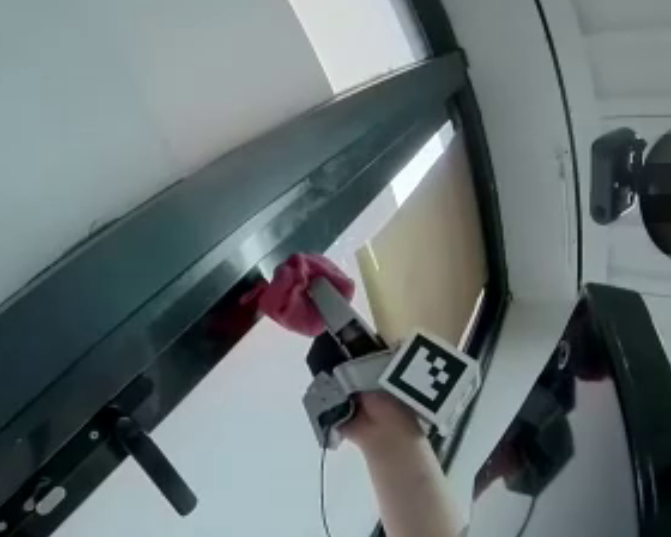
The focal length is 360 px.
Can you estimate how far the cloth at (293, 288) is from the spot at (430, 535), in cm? 28.7 cm.
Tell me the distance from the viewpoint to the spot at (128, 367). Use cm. 23.8 cm.
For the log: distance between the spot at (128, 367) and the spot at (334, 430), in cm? 20.8 cm.
